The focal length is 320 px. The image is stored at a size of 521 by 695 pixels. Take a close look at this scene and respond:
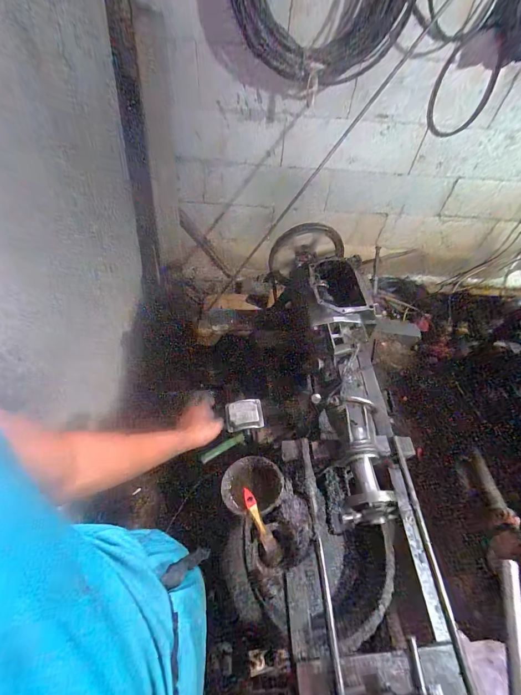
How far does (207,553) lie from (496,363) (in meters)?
1.64

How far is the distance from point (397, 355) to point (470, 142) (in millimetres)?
990

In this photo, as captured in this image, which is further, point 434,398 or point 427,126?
point 434,398

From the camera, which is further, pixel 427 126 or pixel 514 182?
pixel 514 182

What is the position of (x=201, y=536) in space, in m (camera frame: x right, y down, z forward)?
(-0.118, 0.379, 0.637)

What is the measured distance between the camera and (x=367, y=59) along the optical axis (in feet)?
3.38

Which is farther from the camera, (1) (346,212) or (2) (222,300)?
(2) (222,300)

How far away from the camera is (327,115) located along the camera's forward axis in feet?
3.95

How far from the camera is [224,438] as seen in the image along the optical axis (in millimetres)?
763

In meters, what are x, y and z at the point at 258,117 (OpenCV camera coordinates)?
(-0.010, -0.889, 1.225)

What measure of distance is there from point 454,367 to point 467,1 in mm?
1423

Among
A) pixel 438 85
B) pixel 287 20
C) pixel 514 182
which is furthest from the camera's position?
pixel 514 182

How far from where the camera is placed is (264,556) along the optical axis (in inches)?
23.84

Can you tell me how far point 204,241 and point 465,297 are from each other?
63.67 inches

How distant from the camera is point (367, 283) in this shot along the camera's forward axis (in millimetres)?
1669

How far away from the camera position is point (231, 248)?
5.641 feet

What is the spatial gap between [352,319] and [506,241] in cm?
155.2

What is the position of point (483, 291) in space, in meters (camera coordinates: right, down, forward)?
(1.349, -0.338, 1.923)

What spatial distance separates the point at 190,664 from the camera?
1.170 feet

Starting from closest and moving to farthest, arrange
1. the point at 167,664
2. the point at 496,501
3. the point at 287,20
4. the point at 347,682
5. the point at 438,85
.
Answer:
1. the point at 167,664
2. the point at 347,682
3. the point at 287,20
4. the point at 438,85
5. the point at 496,501

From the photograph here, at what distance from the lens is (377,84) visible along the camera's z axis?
110.6 cm

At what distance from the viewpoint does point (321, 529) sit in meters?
0.60

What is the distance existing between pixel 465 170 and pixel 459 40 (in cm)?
49.2
